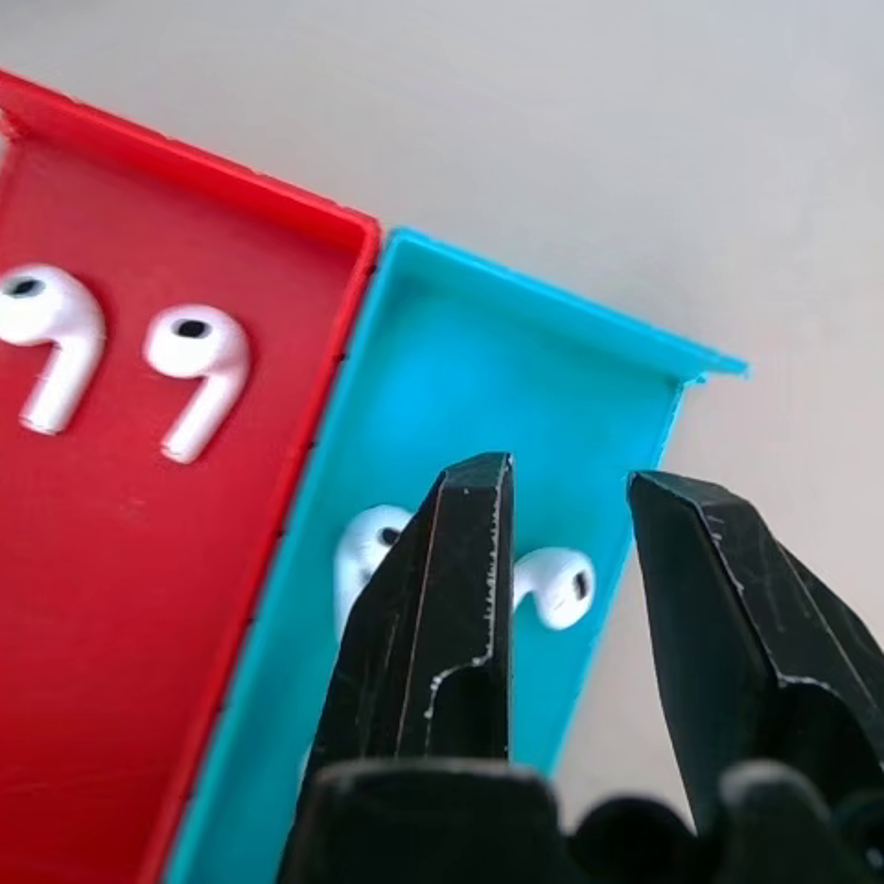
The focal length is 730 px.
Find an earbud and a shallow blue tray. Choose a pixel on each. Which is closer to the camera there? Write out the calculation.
Earbud: pixel (35, 304), depth ≈ 13.8 cm
Shallow blue tray: pixel (472, 358), depth ≈ 16.1 cm
Depths: 13.8 < 16.1
Closer to the camera: earbud
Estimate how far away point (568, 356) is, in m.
0.165
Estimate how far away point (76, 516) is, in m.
0.149
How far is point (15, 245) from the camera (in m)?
0.143
